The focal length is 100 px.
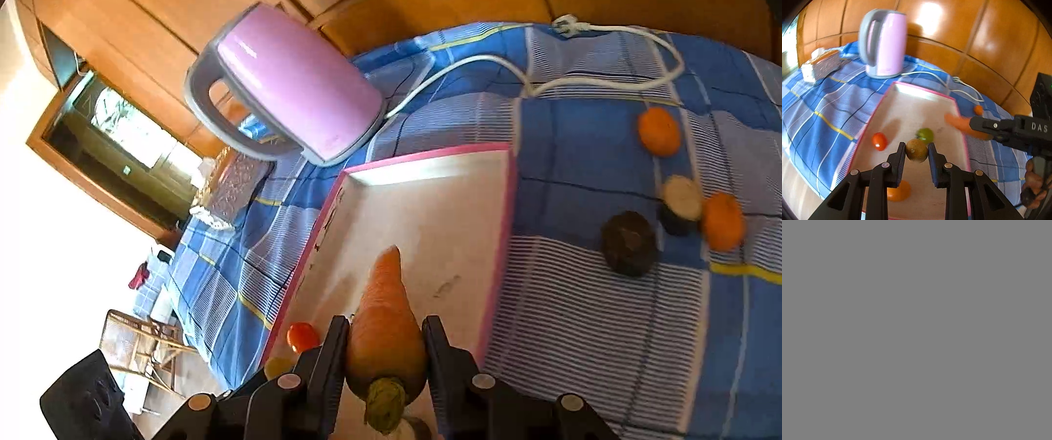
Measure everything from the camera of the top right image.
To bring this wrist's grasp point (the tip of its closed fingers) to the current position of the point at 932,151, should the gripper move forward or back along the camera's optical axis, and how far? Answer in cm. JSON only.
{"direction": "back", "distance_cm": 3.3}

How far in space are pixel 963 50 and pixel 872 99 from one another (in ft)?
1.492

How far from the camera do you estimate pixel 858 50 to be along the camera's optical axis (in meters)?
0.426

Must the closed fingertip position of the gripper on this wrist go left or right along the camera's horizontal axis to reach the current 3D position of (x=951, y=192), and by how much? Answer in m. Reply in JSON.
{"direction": "right", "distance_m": 0.022}

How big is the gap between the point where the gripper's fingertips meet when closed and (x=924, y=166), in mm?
61

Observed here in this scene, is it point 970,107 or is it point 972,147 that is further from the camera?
point 970,107

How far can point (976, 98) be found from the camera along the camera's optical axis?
0.410m

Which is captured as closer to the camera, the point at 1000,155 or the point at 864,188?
the point at 864,188

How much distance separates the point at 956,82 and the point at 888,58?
1.151 feet

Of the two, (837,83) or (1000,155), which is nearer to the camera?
(1000,155)

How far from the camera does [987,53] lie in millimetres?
345

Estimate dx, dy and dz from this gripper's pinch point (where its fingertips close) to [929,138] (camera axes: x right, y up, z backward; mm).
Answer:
(25, -2, -49)

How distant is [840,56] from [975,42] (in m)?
0.617

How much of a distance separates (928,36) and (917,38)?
0.057m

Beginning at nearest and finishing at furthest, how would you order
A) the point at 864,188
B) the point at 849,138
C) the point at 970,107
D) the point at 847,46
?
1. the point at 864,188
2. the point at 849,138
3. the point at 970,107
4. the point at 847,46

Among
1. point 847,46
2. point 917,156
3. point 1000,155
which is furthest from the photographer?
point 847,46

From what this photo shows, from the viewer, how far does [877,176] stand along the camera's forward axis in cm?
6.2

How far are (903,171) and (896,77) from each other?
0.962 feet

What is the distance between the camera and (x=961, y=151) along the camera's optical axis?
0.616 ft

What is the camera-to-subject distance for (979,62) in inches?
15.45

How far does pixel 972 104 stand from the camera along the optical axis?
364 mm

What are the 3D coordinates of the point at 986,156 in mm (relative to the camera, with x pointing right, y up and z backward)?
(188, -102, -217)

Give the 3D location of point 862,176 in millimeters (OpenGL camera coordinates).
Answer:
(-43, -46, -65)

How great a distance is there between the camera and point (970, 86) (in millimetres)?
450

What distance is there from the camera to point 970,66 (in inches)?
16.60

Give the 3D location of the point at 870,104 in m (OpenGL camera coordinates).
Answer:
(-0.110, 0.033, -0.232)

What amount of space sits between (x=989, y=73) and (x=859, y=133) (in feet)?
1.993
